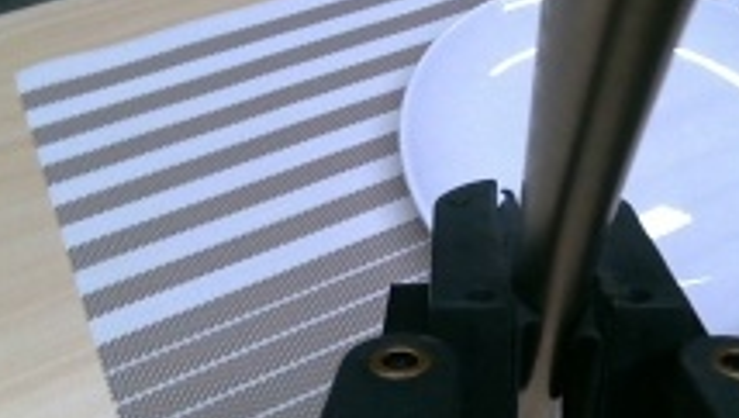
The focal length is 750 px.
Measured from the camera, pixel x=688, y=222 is 288 mm away.
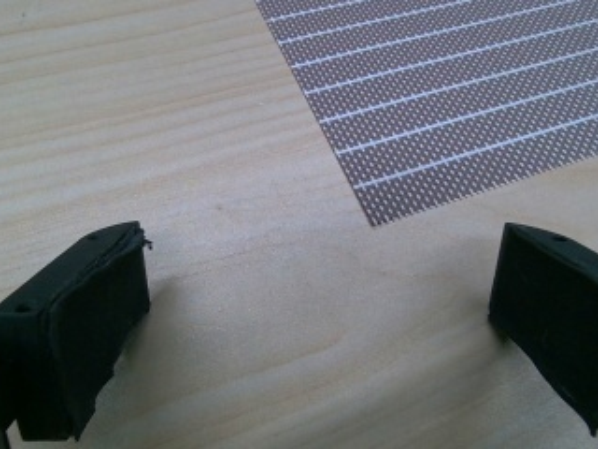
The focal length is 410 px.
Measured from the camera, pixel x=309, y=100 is 129 mm away.
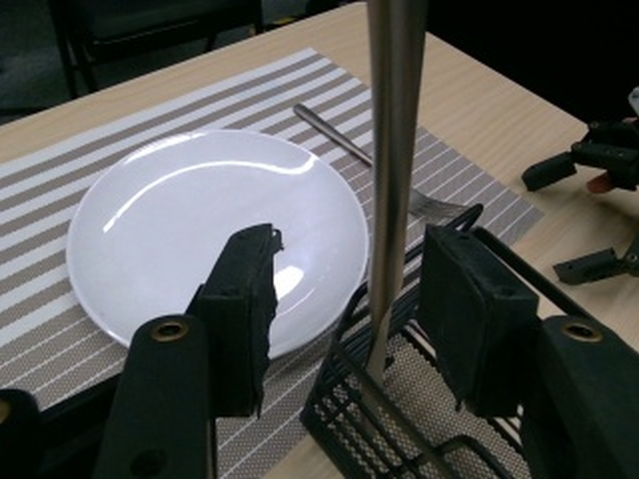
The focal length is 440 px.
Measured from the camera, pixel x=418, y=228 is 340 mm away.
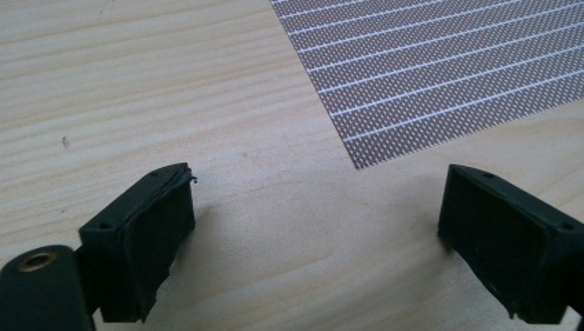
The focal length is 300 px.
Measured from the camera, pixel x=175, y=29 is 144 mm away.
